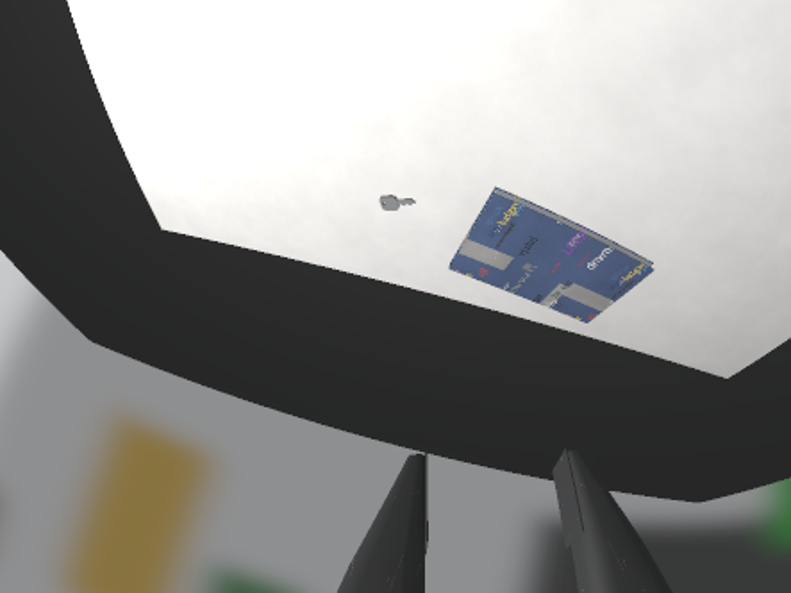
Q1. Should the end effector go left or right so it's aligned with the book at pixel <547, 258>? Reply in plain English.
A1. The book at pixel <547, 258> is positioned to the gripper's right.

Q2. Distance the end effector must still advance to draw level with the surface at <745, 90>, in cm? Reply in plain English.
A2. The approach-axis offset between the TCP and the surface at <745, 90> is 21.7 cm.

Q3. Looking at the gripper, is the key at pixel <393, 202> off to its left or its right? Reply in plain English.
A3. For alignment with the key at pixel <393, 202>, the direction of travel is left.

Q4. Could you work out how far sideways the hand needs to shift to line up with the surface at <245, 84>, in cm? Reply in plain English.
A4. The TCP must translate sideways to align with the surface at <245, 84>, by 18.2 cm left.

